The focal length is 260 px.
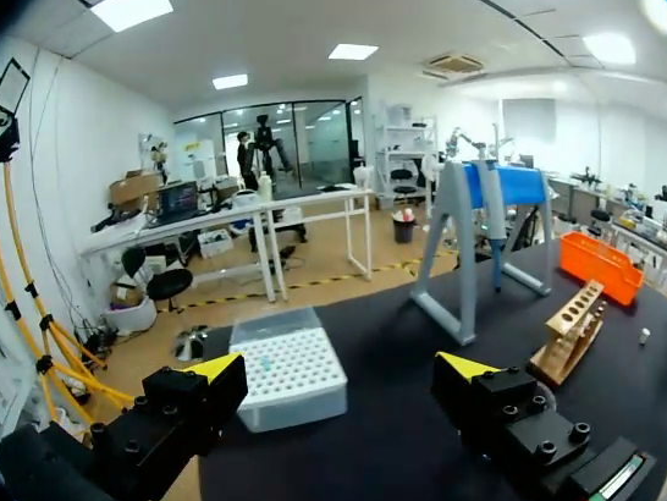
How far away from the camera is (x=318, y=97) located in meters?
5.16

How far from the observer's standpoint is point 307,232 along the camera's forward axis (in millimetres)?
3473

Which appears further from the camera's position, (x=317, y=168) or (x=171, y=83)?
(x=317, y=168)

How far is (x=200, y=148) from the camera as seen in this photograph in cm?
485.6

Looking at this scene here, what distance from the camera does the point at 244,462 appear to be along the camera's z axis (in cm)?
20.6

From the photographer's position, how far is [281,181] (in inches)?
223.43

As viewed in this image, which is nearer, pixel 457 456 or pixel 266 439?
pixel 457 456

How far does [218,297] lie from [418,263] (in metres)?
1.84

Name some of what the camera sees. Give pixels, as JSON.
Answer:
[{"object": "tip box", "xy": [282, 336]}]

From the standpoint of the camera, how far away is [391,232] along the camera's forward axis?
318.9 cm

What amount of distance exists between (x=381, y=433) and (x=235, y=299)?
1.98 m

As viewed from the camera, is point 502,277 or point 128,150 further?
point 128,150

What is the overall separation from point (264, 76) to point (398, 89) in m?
2.56

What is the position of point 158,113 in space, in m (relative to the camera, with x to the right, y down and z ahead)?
(-3.292, -2.628, 3.546)

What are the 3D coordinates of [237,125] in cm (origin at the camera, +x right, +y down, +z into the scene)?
(-212.1, -279.1, 500.1)

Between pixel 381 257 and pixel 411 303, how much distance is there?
2.10 metres

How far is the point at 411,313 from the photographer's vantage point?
1.495 ft

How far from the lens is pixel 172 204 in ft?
5.53
